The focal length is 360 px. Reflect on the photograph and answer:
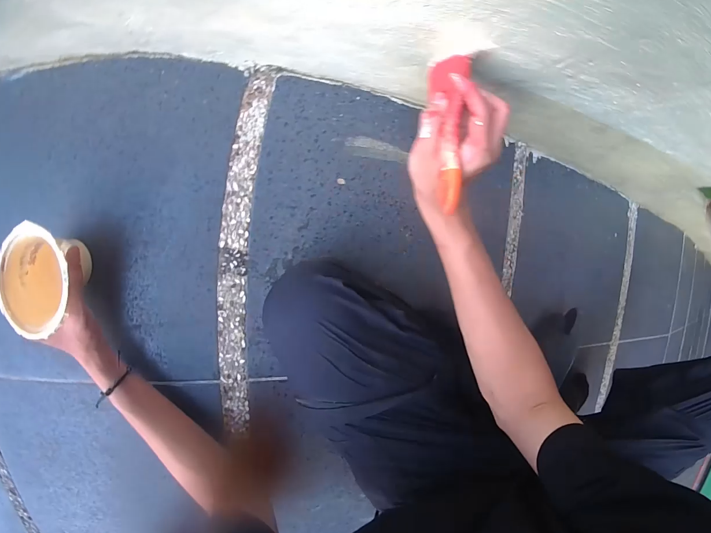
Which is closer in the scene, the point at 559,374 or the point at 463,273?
the point at 463,273

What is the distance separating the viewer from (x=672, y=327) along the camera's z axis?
86.1cm

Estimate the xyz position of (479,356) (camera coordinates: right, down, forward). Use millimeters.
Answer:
(130, 96, 351)

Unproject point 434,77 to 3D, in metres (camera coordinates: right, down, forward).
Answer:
(0.067, -0.183, 0.301)

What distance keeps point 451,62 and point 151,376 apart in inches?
18.02

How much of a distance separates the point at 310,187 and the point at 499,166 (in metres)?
0.313

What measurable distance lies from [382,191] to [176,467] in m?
0.423

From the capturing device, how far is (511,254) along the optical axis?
55.7cm

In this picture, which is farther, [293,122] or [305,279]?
[293,122]

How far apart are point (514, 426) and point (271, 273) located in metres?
0.322

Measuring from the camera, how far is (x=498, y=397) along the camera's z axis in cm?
33.5

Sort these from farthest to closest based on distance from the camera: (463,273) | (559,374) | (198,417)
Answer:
1. (559,374)
2. (198,417)
3. (463,273)

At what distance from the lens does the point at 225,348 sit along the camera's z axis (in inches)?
15.58

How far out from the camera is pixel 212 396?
393 mm

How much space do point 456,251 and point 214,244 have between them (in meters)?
0.263

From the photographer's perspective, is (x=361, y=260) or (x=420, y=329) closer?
(x=420, y=329)

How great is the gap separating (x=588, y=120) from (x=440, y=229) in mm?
287

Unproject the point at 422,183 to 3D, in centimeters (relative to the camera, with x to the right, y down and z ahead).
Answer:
(6.1, -7.9, 32.5)

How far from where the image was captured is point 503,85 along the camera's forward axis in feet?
1.160

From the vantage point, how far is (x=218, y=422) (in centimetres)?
39.7

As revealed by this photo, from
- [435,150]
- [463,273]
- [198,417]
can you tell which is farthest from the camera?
[198,417]

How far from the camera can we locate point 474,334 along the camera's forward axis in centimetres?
35.1

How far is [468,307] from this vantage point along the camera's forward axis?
0.349 meters
